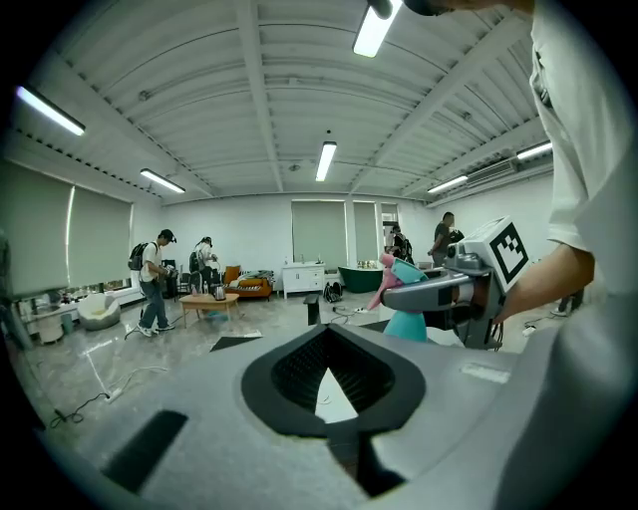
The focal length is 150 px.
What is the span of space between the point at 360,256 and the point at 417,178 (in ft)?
8.91

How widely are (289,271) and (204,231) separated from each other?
2.71 metres

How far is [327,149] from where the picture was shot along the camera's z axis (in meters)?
1.94

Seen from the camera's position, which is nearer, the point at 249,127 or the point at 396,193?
the point at 249,127

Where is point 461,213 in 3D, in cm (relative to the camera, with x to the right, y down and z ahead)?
(426.1, -121.9, 358.5)

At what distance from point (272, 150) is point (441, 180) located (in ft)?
12.98

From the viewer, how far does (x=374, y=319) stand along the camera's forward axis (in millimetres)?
2224

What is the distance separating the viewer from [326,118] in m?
1.64

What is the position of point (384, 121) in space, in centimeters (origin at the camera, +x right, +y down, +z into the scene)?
(87.8, -188.7, 164.1)

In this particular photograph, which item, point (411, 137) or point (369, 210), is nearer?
point (411, 137)

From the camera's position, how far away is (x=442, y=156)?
2274 mm

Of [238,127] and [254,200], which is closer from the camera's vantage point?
[238,127]

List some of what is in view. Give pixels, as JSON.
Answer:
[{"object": "bottle", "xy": [406, 327]}]

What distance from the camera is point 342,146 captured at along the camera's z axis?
2.31 m

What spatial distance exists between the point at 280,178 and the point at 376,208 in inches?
116.52

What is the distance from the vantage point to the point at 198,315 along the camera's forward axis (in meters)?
2.13

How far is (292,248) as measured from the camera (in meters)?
4.01

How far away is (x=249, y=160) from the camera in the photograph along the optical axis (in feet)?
8.17
